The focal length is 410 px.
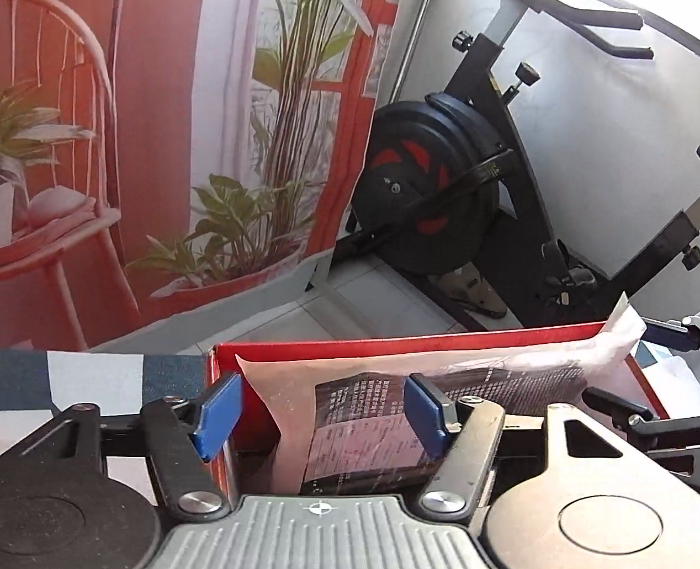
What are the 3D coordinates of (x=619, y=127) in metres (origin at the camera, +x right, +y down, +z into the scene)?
(0.715, -0.407, 0.856)

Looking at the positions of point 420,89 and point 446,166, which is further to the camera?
point 420,89

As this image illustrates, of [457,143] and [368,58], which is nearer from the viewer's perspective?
[368,58]

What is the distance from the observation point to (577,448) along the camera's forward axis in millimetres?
80

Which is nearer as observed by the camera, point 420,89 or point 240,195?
point 240,195

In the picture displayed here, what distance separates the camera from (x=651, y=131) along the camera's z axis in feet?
2.58

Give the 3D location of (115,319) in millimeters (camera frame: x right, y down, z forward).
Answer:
(-401, 61, 624)

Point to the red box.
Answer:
(439, 343)

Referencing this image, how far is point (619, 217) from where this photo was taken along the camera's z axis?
3.043 ft

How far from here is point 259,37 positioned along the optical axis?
0.50m

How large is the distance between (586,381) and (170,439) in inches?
10.95

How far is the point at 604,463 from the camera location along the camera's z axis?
6.6 centimetres

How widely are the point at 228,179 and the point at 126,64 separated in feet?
0.88

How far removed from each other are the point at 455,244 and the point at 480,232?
0.08 m

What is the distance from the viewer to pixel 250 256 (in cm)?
77.8

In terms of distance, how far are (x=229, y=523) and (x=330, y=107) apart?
2.385 feet

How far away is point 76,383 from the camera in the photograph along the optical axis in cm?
29.1

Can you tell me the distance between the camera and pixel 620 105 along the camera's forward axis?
2.733 ft
